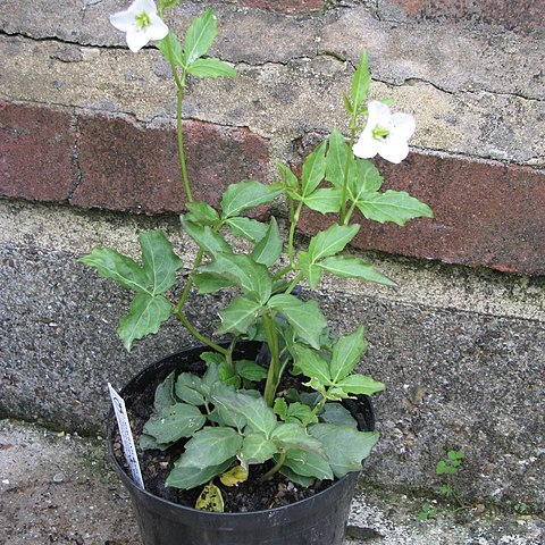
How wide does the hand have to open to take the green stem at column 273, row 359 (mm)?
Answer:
9 millimeters
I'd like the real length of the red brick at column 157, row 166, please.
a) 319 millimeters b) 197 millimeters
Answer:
b
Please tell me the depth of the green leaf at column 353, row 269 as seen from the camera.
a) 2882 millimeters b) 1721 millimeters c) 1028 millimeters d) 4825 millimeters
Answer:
c
